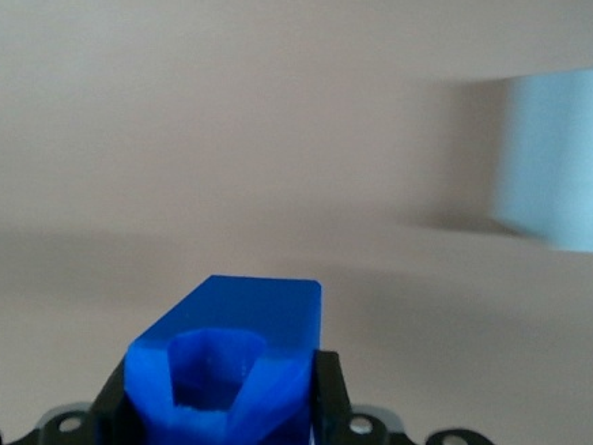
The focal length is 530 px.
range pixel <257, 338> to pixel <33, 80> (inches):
10.2
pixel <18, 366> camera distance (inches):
13.9
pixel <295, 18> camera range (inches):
12.3
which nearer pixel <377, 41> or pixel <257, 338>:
pixel <257, 338>
